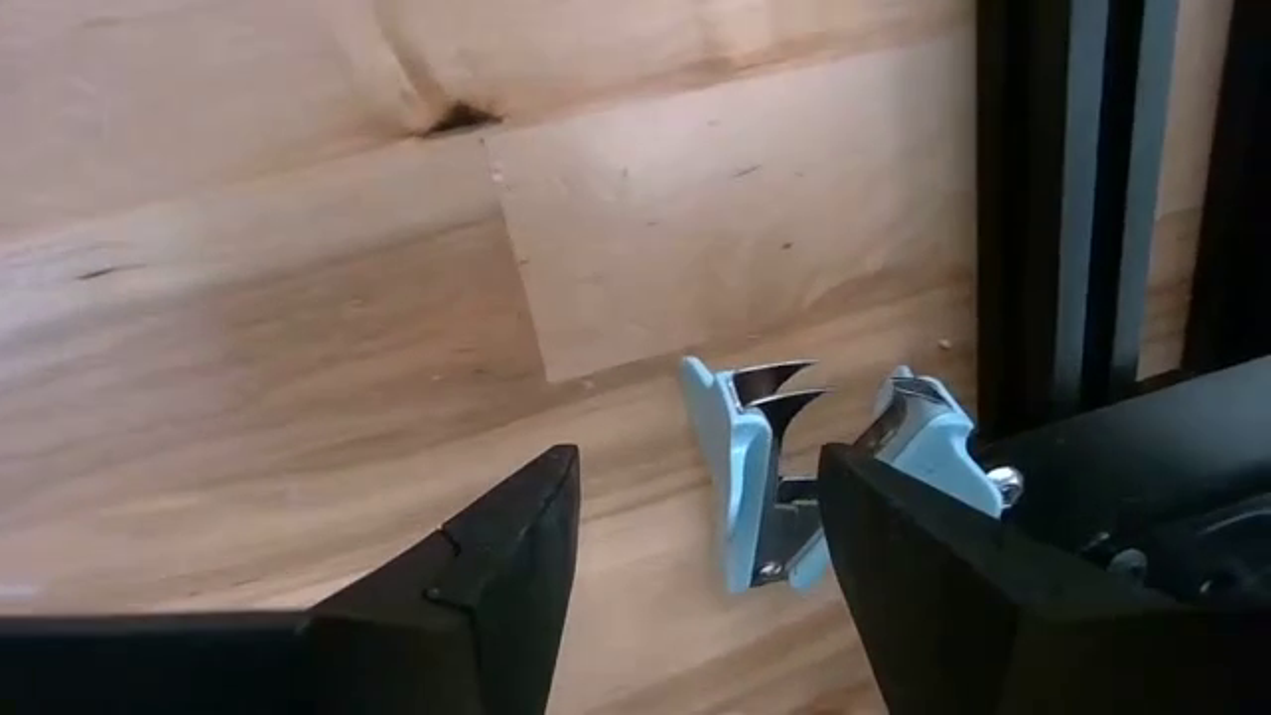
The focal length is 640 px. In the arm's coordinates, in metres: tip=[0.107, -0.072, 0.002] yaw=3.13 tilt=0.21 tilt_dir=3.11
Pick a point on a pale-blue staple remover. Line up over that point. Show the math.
Pale-blue staple remover: at (797, 487)
Spot straight below the gripper: (672, 408)
Error right in the picture ≈ 0.026 m
Error up in the picture ≈ -0.019 m
Picture right, in the arm's axes = (cos(yaw), sin(yaw)) = (cos(3.13), sin(3.13)) = (-1.000, 0.012)
Picture up, in the arm's axes = (-sin(yaw), cos(yaw)) = (-0.012, -1.000)
Move = error right · picture right + error up · picture up = 0.026 · (-1.000, 0.012) + (-0.019) · (-0.012, -1.000) = (-0.026, 0.019) m
Goal = tip + move = (0.107, -0.072) + (-0.026, 0.019) = (0.081, -0.053) m
Length of the move = √((-0.026)² + 0.019²) = 0.032 m
Lined up to begin with (within 0.02 m)? 0.032 ≥ 0.02, so no
